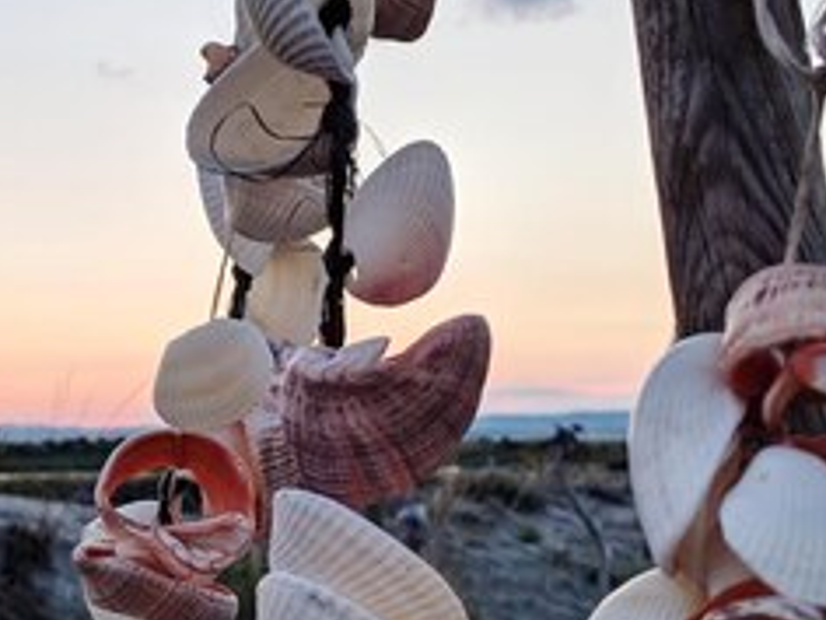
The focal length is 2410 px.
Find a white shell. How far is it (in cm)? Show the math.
Location: (680, 446)
Endpoints: (666, 569), (698, 334)
Size in the image = √((698 − 666)² + (569 − 334)²) = 237 px
Physical size ≈ 4.0 cm
Depth = focal length × physical size / size in the image = 2410 × 4.0 / 237 = 40.7 cm
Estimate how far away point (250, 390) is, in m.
0.477
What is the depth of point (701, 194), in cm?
48.5
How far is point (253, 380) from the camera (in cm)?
47.6
